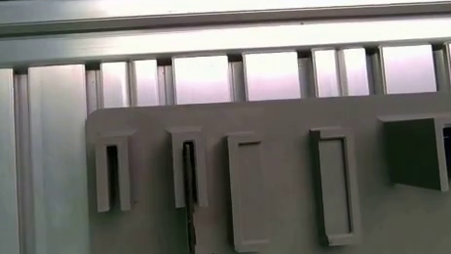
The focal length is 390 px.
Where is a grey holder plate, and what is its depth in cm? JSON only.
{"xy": [313, 225], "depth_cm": 20.4}
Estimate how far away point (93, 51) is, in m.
0.211
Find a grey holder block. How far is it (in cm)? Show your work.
Position in the image: (332, 143)
Opposite edges: (331, 128), (341, 245)
Apparent size = sqrt((341 - 331)^2 + (245 - 128)^2) = 117 px
Actual size: about 5.9 cm
Depth = focal length * actual size / apparent size = 390 * 5.9 / 117 = 19.7 cm
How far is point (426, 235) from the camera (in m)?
0.206
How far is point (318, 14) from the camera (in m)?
0.220
